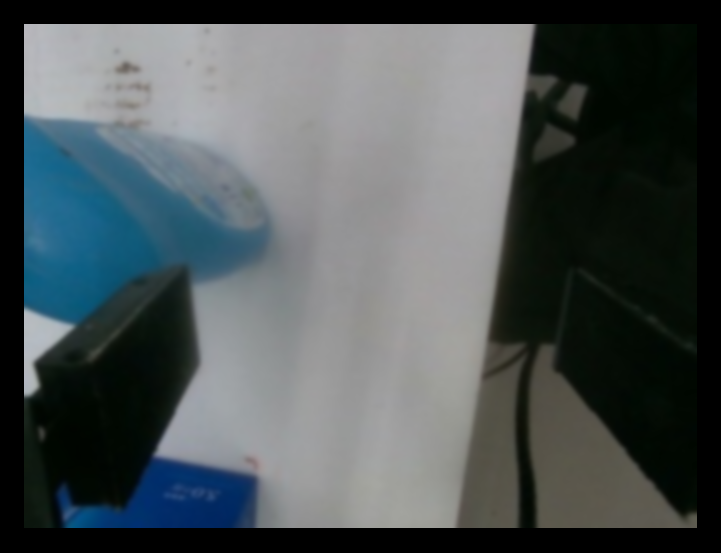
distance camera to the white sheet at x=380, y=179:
28.3 cm.
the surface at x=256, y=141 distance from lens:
28.4 cm.
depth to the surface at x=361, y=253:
29.2 cm.
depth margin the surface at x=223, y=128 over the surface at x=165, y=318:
19.6 cm.
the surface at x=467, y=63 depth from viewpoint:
26.8 cm.
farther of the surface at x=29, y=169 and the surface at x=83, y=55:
The surface at x=83, y=55.
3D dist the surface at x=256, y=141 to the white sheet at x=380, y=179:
8.0 cm.
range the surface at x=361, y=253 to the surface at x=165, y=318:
20.8 cm.
